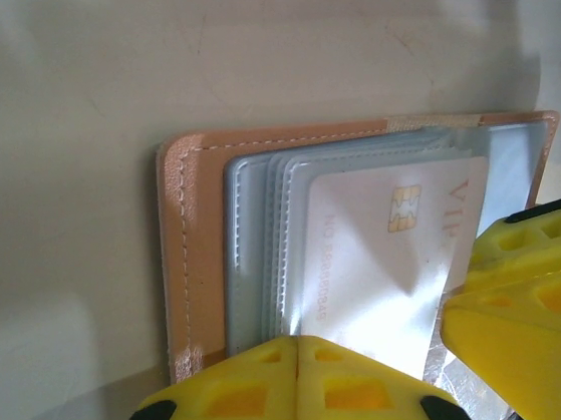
The camera sees the point at [381, 400] at a depth of 6.8 cm.
Looking through the camera, the point at [266, 31] is about 7.6 cm away.
The camera sees the point at [176, 169] at a depth of 6.9 cm.
Judging by eye, the point at [268, 35] is 7.7 cm from the camera.
